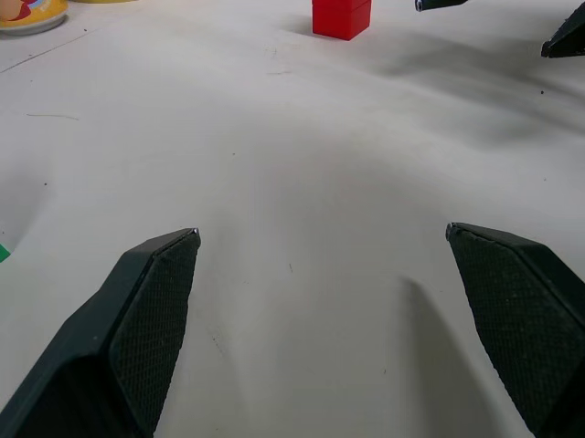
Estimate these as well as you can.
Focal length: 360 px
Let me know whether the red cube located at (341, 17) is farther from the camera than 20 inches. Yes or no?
no
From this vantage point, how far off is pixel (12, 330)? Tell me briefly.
Pixel (12, 330) is at a depth of 4.6 inches.
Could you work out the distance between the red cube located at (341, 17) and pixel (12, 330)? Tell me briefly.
The real-world distance between the red cube located at (341, 17) and pixel (12, 330) is approximately 9.8 inches.
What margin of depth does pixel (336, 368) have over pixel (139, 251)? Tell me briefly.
Depth-wise, pixel (336, 368) exceeds pixel (139, 251) by 1.0 inches.
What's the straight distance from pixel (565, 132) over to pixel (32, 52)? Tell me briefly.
The Euclidean distance from pixel (565, 132) to pixel (32, 52) measures 14.5 inches.
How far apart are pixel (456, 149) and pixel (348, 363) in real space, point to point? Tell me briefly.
distance from pixel (456, 149) to pixel (348, 363) is roughly 4.5 inches
